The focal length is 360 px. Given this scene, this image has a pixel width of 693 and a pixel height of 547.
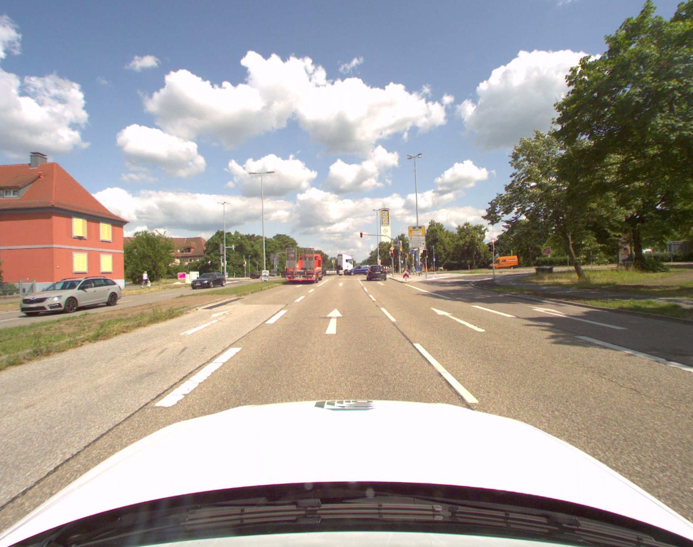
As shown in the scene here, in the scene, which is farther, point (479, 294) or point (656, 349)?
point (479, 294)

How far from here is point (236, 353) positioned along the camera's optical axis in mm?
6440

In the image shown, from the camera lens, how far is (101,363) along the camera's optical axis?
5.71 m

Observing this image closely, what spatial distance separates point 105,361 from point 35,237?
27.1 m

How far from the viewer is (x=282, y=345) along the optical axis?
23.0ft

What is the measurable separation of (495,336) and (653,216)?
28.7 meters

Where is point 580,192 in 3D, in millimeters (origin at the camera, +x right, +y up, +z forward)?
(14267, 4865, 21970)

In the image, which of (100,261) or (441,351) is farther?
(100,261)

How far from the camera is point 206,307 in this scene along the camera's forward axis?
13.8 m

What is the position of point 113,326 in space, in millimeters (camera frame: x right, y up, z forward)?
(-5518, -1250, 8329)

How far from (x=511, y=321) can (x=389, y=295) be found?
8816mm

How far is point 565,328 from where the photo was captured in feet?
28.2

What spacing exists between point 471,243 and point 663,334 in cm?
6880

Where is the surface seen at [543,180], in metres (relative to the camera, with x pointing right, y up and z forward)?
(11.72, 5.48, 21.38)

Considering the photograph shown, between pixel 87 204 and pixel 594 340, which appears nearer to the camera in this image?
pixel 594 340

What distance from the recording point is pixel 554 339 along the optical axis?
733 centimetres

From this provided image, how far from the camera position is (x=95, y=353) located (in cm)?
648

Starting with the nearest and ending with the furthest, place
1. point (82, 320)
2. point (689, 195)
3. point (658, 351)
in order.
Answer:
point (658, 351) → point (82, 320) → point (689, 195)

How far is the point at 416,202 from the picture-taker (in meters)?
42.5

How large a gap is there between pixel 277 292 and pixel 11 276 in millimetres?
20211

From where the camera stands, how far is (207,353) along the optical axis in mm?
6424

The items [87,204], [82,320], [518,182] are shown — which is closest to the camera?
[82,320]

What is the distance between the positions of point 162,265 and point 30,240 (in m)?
23.4
